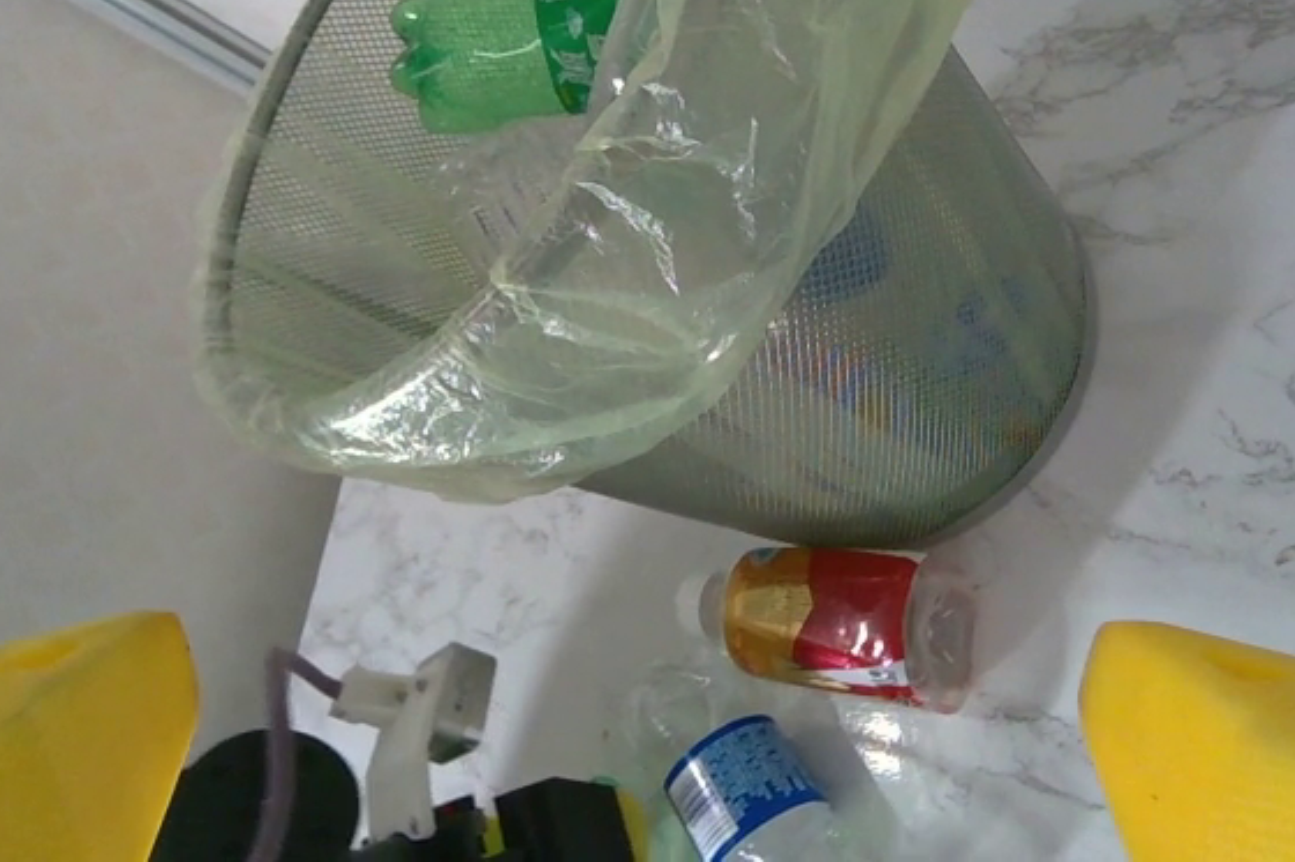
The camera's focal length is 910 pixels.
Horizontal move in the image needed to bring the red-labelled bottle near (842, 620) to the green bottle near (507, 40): left.
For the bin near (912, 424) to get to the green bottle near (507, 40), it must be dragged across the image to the left.
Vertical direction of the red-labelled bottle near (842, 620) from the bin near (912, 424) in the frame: down
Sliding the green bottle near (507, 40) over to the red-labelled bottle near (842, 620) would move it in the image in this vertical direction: down.
